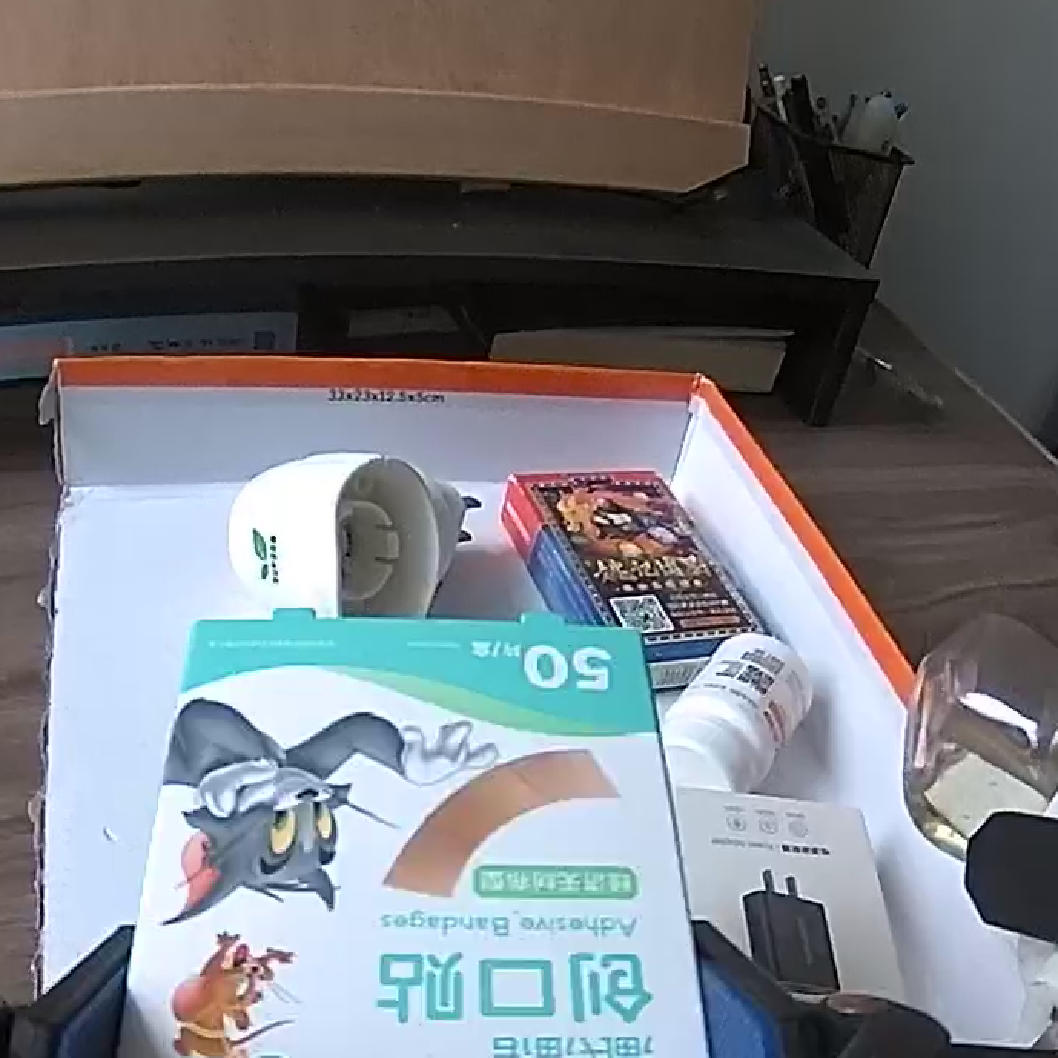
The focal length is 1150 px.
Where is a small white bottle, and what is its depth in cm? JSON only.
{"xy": [745, 707], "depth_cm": 29.5}
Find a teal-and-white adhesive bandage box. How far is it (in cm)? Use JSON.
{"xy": [423, 868], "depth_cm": 13.6}
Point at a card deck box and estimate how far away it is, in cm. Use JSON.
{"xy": [614, 553], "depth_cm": 35.5}
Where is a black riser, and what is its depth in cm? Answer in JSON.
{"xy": [269, 269], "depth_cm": 36.9}
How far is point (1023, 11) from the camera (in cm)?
57.9
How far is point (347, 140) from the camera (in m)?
0.398
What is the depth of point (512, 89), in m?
0.417
